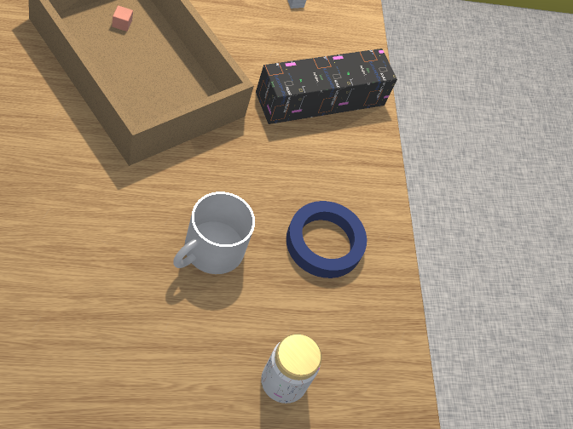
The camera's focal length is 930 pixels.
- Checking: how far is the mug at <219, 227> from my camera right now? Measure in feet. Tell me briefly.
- 4.3 feet, roughly.
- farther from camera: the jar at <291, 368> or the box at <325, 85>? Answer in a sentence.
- It's the box.
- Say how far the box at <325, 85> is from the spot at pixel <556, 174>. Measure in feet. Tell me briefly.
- Best guess: 4.2 feet.
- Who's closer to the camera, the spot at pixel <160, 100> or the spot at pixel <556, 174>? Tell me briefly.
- The spot at pixel <160, 100>, by the look of it.
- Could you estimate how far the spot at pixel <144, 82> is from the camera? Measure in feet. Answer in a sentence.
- It's about 4.6 feet away.
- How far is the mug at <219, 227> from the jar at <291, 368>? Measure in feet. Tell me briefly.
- ~0.9 feet
